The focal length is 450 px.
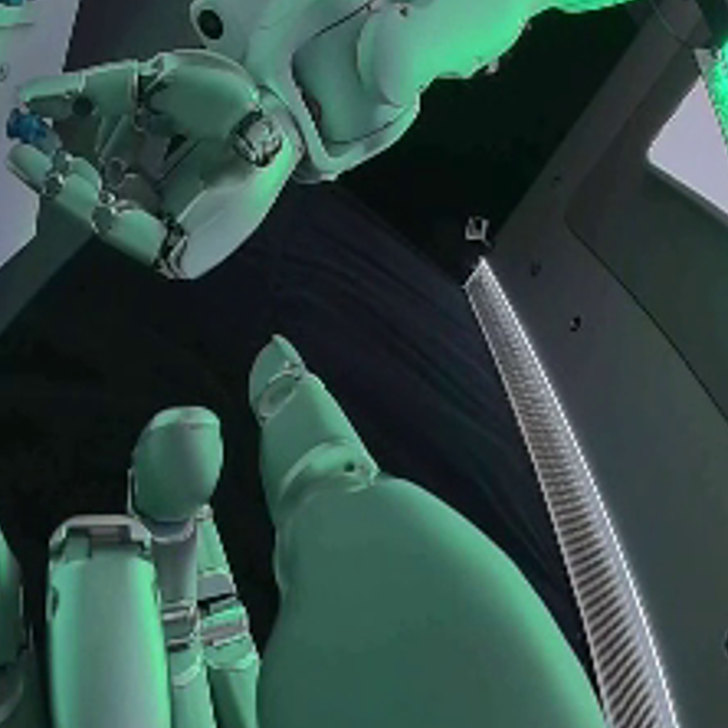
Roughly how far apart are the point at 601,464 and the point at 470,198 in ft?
5.924

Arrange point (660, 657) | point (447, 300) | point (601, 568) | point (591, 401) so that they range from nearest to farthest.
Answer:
point (660, 657) → point (601, 568) → point (591, 401) → point (447, 300)

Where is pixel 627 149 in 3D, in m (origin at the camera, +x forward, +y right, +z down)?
(2.343, 1.526, -1.071)

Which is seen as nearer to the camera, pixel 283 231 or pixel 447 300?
pixel 283 231

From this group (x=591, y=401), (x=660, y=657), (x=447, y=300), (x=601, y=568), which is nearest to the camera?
(x=660, y=657)

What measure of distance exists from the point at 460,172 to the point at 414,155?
32.7cm

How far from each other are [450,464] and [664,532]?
85.6 cm

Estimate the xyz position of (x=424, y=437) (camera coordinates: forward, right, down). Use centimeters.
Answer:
(156.3, 21.6, 20.4)

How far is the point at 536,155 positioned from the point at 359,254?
1.636m

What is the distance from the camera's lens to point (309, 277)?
1.721m

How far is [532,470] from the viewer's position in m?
2.106

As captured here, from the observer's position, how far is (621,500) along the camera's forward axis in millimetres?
1642

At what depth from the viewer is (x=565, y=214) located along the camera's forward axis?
263.3cm

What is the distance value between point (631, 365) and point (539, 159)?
1634mm

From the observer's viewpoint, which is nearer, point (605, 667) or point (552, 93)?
point (605, 667)

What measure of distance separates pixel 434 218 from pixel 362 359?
1.783 metres

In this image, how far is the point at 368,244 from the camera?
96.14 inches

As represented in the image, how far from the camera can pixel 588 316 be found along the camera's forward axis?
218.8 centimetres

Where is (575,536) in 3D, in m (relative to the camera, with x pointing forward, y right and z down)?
(1.769, 0.943, 0.548)

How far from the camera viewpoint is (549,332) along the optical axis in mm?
2417

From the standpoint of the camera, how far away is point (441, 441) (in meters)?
1.637

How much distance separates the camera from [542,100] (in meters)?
2.852

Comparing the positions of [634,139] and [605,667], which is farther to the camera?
[634,139]
